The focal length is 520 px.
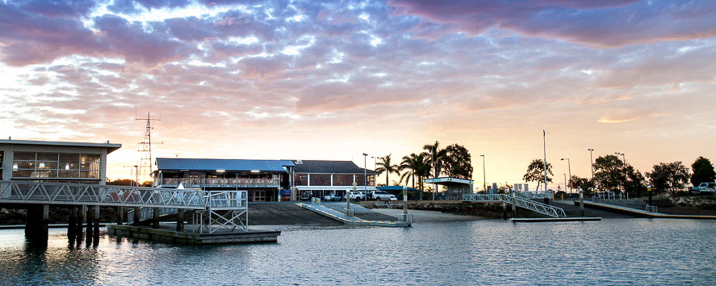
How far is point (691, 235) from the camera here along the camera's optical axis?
41.7 metres

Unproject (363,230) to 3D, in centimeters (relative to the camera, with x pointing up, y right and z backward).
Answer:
(-805, 55, -4744)

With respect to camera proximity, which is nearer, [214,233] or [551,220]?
[214,233]

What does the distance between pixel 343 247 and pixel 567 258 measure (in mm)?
13796

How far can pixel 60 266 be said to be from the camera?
84.6 ft

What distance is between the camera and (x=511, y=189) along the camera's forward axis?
2753 inches

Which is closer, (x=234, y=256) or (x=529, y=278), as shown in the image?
(x=529, y=278)

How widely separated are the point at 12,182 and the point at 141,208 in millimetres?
16270

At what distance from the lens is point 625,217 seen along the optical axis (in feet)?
212

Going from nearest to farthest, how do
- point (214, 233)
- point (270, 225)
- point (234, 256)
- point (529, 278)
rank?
point (529, 278)
point (234, 256)
point (214, 233)
point (270, 225)

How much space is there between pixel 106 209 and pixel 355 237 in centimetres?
4346

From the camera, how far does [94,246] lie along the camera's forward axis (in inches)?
1380

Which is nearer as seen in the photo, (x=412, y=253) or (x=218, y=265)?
(x=218, y=265)

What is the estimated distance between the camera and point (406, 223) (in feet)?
171

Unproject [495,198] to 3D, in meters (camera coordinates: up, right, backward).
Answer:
(-7.82, 19.29, -72.94)

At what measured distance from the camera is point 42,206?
39.9 metres

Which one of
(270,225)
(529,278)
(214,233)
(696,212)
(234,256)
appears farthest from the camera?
(696,212)

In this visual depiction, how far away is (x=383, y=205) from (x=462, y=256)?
41.2 metres

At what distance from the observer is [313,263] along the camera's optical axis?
2731 cm

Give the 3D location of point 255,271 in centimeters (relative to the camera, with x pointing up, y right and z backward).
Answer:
(-609, -483, -2448)

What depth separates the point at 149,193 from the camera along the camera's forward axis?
37.8 m

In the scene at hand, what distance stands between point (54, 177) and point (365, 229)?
31.6m

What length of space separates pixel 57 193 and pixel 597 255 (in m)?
34.4
